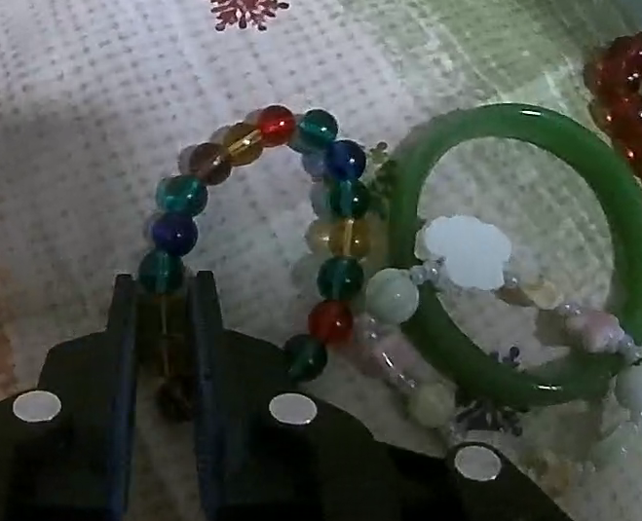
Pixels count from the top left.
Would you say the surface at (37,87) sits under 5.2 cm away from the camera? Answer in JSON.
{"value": false}
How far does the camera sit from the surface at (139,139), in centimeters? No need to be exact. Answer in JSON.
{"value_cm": 13}
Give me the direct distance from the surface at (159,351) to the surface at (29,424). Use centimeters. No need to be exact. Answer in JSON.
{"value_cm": 4}
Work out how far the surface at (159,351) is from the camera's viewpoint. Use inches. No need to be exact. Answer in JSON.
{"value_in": 4}
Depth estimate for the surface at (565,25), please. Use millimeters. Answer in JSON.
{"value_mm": 171}
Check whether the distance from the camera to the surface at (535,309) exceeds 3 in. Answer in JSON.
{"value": true}
